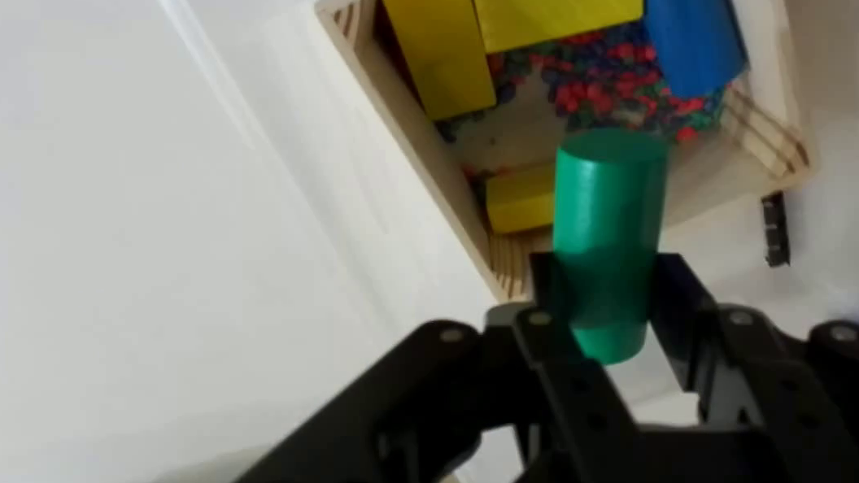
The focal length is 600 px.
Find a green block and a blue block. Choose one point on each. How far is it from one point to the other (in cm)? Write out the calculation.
Green block: pixel (611, 202), depth ≈ 14.7 cm
Blue block: pixel (693, 19), depth ≈ 21.7 cm
Gap across the image ≈ 8.3 cm
Depth gap = 21.7 − 14.7 = 7.0 cm
Straight-line distance = √(gap across the image² + depth gap²) = √(8.3² + 7.0²) = 10.9 cm
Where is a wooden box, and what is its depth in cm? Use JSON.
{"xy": [418, 148], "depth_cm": 21.7}
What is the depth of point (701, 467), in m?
0.09
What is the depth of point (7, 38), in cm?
23.6
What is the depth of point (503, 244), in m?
0.26
